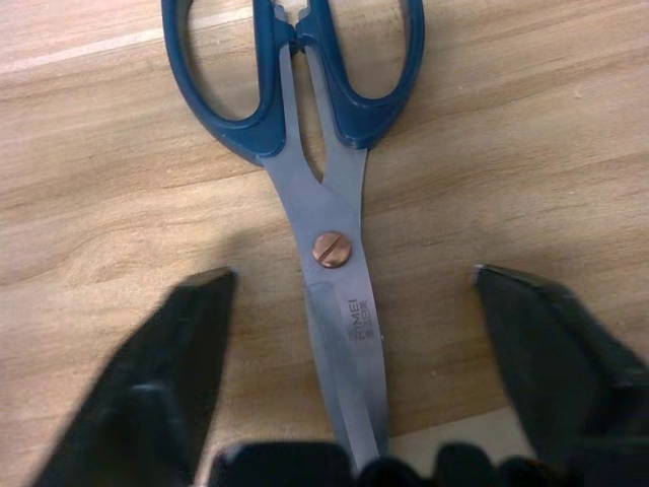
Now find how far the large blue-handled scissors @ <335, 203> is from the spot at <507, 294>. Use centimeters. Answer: 4.9 cm.
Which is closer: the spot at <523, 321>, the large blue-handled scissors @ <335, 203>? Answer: The spot at <523, 321>.
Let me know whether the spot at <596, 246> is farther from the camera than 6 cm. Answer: Yes.
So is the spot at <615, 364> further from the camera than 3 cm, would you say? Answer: Yes.
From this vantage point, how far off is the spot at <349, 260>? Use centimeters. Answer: 10.7 cm.
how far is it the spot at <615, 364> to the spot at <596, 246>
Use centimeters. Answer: 6.0 cm.
